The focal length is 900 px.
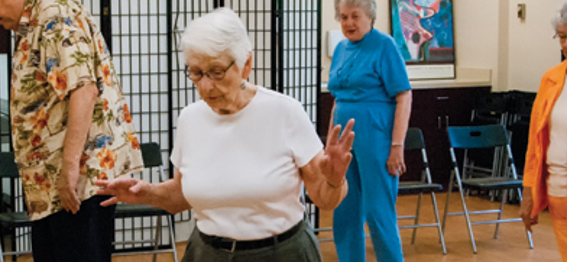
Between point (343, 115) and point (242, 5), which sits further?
point (242, 5)

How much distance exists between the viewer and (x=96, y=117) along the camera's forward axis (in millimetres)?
3194

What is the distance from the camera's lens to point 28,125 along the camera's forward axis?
314 centimetres

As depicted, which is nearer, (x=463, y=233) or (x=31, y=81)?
(x=31, y=81)

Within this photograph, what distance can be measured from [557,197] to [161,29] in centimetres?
355

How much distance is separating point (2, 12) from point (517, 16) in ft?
20.5

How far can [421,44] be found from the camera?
30.0ft

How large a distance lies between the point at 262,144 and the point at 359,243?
2.64m

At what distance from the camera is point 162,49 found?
6203 mm

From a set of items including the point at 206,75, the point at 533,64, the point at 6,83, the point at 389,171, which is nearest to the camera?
the point at 206,75

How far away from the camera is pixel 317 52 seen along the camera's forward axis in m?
6.34

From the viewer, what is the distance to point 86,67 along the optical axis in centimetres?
311

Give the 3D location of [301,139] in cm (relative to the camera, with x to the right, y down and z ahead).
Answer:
(5, 2, 233)

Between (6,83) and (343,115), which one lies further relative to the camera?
(6,83)

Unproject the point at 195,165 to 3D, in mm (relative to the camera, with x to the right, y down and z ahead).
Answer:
(-229, 91, 2353)

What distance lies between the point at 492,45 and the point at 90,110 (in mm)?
6311

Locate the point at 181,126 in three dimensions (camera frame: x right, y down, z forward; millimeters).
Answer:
(-280, -12, 2465)

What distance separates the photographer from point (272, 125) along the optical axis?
7.60 feet

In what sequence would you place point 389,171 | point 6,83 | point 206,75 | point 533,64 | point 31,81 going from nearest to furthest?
point 206,75 < point 31,81 < point 389,171 < point 6,83 < point 533,64

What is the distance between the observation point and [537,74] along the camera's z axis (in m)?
8.26

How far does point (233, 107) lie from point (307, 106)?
4.10m

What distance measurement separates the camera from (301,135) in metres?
2.33

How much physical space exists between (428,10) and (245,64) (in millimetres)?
7064
